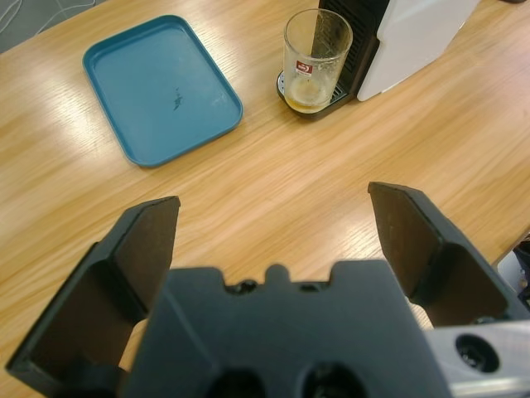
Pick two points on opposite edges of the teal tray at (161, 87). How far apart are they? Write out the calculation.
Actual size ≈ 17.2 cm
Edges: (106, 114), (213, 63)
Size in pixels = √((213 − 106)² + (114 − 63)²) = 119 px
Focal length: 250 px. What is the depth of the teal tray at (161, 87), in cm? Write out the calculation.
Depth = focal length × actual size ÷ size in pixels = 250 × 17.2 ÷ 119 = 36.1 cm
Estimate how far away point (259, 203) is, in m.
0.32
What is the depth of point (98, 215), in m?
0.31
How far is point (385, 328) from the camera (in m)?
0.04
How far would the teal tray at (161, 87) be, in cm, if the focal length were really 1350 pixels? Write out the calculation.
Depth = focal length × actual size ÷ size in pixels = 1350 × 17.2 ÷ 119 = 195.1 cm
